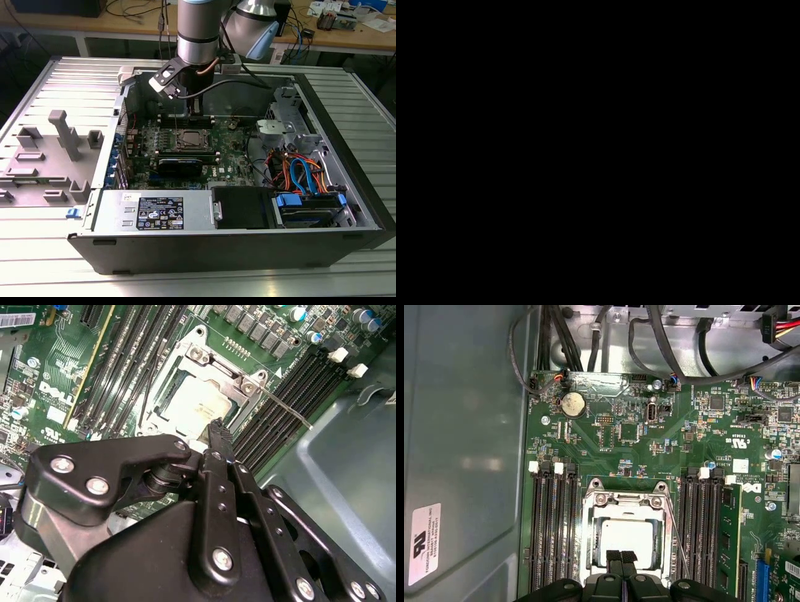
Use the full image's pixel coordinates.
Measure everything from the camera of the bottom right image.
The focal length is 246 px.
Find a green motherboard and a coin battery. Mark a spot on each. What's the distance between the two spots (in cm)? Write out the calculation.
Green motherboard: pixel (608, 438), depth ≈ 21.1 cm
Coin battery: pixel (572, 404), depth ≈ 20.6 cm
Offset in the image plane ≈ 4.2 cm
Depth offset = 21.1 - 20.6 = 0.5 cm
Straight-line distance = sqrt(offset in the image plane^2 + depth offset^2) = sqrt(4.2^2 + 0.5^2) = 4.2 cm
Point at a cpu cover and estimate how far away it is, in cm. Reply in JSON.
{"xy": [626, 502], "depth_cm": 20.3}
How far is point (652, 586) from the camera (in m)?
0.10
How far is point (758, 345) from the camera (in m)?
0.22
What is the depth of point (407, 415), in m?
0.09
